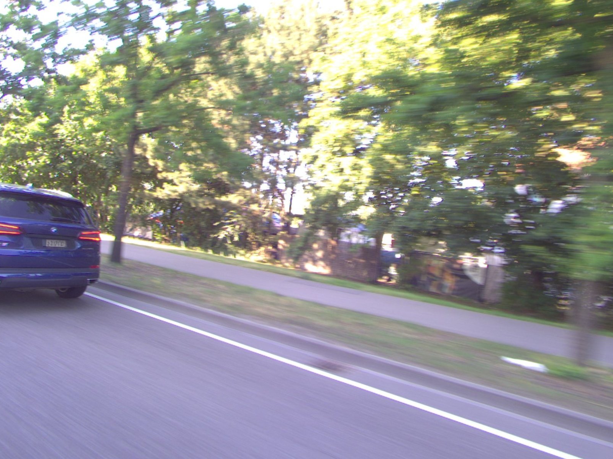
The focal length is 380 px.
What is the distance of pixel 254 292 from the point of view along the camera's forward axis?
28.9ft

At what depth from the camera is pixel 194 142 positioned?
9.66 m

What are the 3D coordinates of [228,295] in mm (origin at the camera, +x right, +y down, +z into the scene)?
(-1710, 1390, 8197)

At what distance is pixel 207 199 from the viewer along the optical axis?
19.8 meters

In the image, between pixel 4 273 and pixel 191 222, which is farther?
pixel 191 222

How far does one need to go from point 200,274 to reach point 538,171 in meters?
9.14

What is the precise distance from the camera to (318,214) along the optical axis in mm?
16052

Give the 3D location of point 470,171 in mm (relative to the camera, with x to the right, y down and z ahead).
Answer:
(4663, -1574, 10876)

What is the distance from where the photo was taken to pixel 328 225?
721 inches

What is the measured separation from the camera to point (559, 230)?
8754 mm

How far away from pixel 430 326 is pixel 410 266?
1061 cm

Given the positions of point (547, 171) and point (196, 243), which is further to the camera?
point (196, 243)

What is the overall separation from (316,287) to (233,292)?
3.00 metres

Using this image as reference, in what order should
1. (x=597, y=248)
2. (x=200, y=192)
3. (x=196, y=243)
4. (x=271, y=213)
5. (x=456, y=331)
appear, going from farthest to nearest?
(x=196, y=243)
(x=271, y=213)
(x=200, y=192)
(x=456, y=331)
(x=597, y=248)

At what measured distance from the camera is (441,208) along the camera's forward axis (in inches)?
419

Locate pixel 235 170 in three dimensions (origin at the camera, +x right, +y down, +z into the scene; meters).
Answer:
(-1.77, -1.41, 9.50)

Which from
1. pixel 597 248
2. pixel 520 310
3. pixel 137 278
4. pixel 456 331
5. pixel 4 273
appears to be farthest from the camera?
pixel 520 310

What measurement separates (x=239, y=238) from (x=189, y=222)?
4.34 meters

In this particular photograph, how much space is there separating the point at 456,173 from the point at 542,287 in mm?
6708

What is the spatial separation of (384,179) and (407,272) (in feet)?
18.3

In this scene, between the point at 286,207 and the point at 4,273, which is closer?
the point at 4,273

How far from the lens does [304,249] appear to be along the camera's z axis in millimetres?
17269

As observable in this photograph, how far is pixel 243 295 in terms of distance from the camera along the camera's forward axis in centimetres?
855
